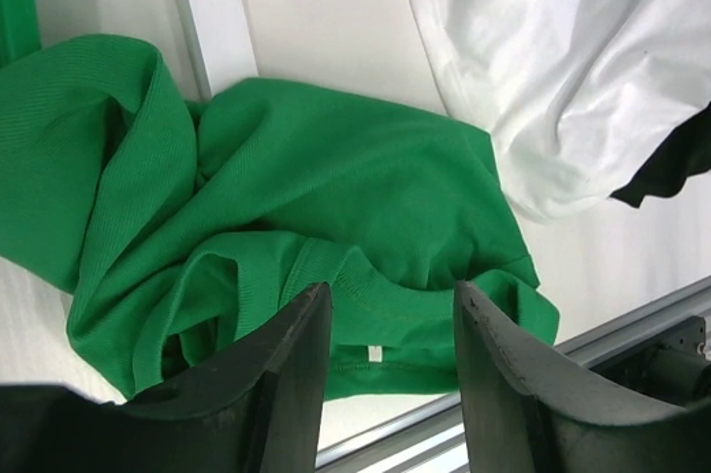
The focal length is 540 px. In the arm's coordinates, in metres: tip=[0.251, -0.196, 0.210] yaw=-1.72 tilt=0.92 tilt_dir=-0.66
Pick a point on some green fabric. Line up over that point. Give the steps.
Green fabric: at (181, 216)
Where the gripper would land: (247, 241)
Error right in the image ≈ -0.026 m
Error up in the image ≈ 0.011 m
Image right, in the arm's axes = (cos(yaw), sin(yaw)) = (cos(-1.72), sin(-1.72)) = (-0.149, -0.989)
Image up, in the arm's axes = (-sin(yaw), cos(yaw)) = (0.989, -0.149)
Move = error right × image right + error up × image up = -0.026 × (-0.149, -0.989) + 0.011 × (0.989, -0.149) = (0.015, 0.024) m
Target = tip + move = (0.251, -0.196) + (0.015, 0.024) = (0.266, -0.172) m
Length of the move = √(0.015² + 0.024²) = 0.028 m
Lined up to begin with (within 0.02 m)? 0.028 ≥ 0.02, so no
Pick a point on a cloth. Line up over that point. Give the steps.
Cloth: at (585, 22)
Where the gripper would land: (247, 241)
Error right in the image ≈ 0.243 m
Error up in the image ≈ 0.137 m
Image right, in the arm's axes = (cos(yaw), sin(yaw)) = (cos(-1.72), sin(-1.72)) = (-0.149, -0.989)
Image up, in the arm's axes = (-sin(yaw), cos(yaw)) = (0.989, -0.149)
Move = error right × image right + error up × image up = 0.243 × (-0.149, -0.989) + 0.137 × (0.989, -0.149) = (0.099, -0.261) m
Target = tip + move = (0.251, -0.196) + (0.099, -0.261) = (0.350, -0.457) m
Length of the move = √(0.099² + (-0.261)²) = 0.279 m
Lined up to begin with (within 0.02 m)? 0.279 ≥ 0.02, so no
